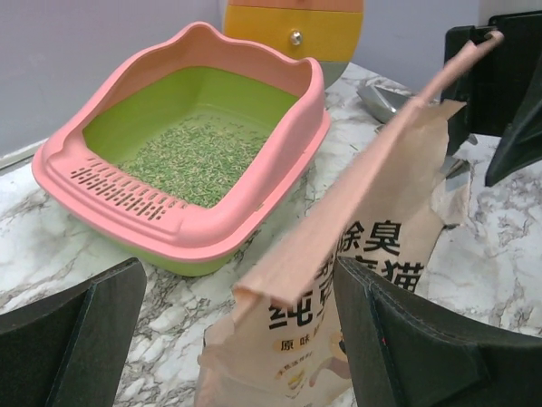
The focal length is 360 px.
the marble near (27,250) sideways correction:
left 26.4 centimeters
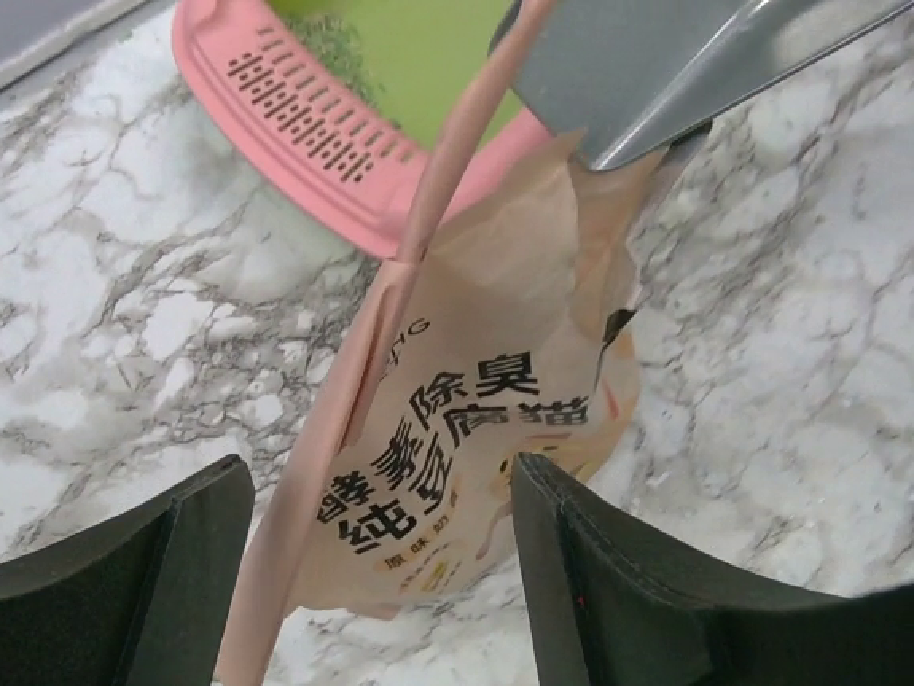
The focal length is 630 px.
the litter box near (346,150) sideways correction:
left 2.9 centimeters
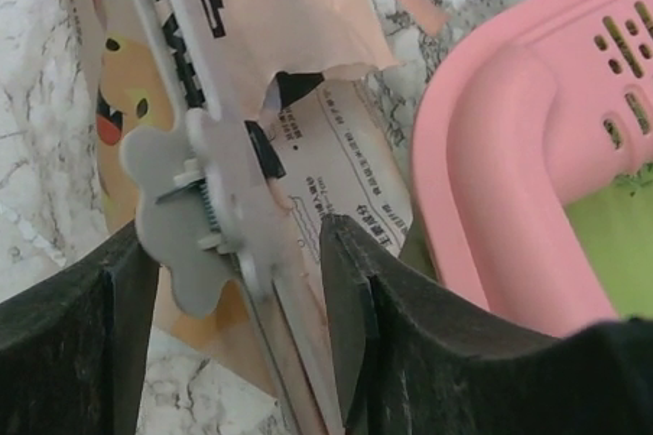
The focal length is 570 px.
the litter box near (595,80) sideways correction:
right 12.6 centimeters
